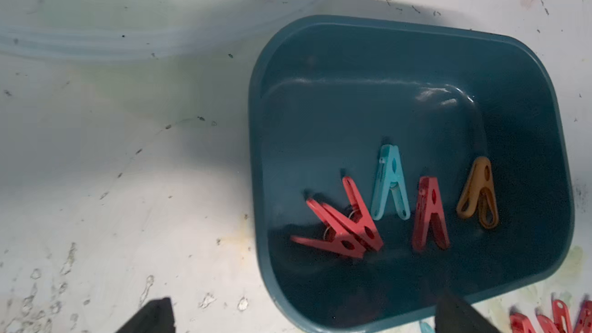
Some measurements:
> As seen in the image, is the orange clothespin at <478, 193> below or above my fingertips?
above
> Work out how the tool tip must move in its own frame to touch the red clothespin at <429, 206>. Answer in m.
0.103 m right, then 0.079 m down, then 0.133 m forward
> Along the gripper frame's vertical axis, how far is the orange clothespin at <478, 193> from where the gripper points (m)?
0.080 m down
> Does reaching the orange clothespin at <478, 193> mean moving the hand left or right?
right
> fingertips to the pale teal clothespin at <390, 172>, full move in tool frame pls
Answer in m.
0.069 m right, then 0.052 m down, then 0.139 m forward
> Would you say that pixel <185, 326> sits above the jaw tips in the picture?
no
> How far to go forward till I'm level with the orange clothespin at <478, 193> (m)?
0.151 m
